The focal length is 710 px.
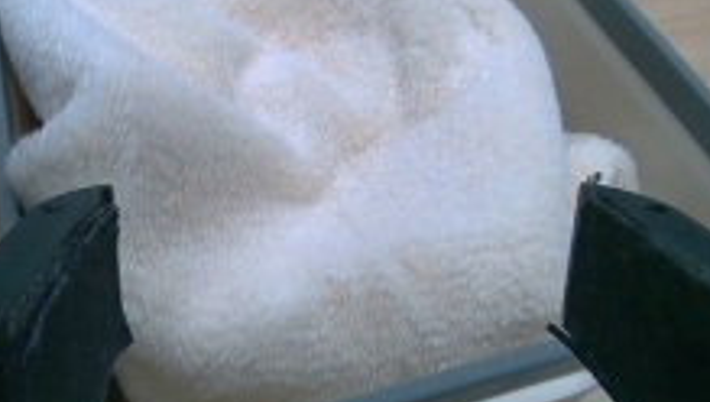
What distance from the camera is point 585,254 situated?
10.3cm

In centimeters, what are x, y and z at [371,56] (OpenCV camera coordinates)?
(0.4, -4.4, 21.8)

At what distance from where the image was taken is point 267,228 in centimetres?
17.5

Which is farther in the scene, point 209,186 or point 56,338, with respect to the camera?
point 209,186

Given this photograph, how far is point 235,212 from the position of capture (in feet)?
0.556

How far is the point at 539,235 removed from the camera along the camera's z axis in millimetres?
175

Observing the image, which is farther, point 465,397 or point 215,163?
point 215,163

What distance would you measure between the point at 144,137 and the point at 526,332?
0.335 feet

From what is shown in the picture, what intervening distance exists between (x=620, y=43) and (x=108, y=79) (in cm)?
16.2

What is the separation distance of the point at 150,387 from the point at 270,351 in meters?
0.028

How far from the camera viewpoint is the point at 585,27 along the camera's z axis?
24.6cm

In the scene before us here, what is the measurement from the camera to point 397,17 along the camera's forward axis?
0.710 ft

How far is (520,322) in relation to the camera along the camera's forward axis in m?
0.173

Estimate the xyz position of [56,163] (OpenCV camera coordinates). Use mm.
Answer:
(-68, -9, 154)

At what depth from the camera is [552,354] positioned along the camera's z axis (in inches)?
6.00

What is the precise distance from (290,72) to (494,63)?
6.0 centimetres

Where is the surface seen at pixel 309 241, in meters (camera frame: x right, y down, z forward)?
(-0.012, 0.010, 0.173)

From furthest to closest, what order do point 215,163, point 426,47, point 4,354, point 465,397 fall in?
1. point 426,47
2. point 215,163
3. point 465,397
4. point 4,354

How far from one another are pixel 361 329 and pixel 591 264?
0.069 meters

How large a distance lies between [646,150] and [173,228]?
15.0 centimetres

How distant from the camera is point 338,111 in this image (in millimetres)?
200

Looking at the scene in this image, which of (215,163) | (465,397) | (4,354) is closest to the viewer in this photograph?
(4,354)
